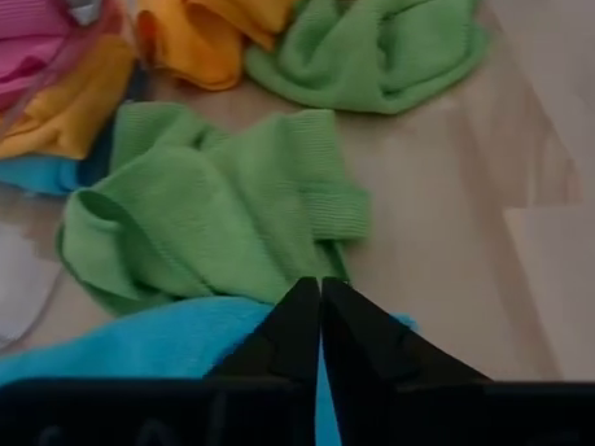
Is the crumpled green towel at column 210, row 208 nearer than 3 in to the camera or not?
no

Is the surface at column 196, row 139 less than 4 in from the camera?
no

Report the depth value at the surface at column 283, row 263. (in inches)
Around 6.8 in.

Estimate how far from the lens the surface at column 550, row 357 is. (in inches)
I'd say 7.1 in.

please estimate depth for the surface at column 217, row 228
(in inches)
I'd estimate 7.1 in.

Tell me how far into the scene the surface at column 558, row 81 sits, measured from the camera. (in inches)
The surface at column 558, row 81 sits about 10.8 in away.

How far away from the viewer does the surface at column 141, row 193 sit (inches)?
The depth is 7.7 in.

